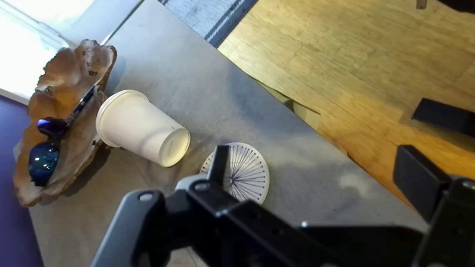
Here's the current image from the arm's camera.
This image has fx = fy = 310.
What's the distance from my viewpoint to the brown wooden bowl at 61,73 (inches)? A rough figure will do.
around 24 inches
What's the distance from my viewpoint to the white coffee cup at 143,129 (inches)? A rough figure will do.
around 16 inches
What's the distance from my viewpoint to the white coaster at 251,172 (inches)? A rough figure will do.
around 15 inches
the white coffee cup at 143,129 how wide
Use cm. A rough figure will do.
around 7 centimeters
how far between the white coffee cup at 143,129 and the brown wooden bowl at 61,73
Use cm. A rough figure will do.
around 33 centimeters
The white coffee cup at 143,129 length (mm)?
around 131 millimeters
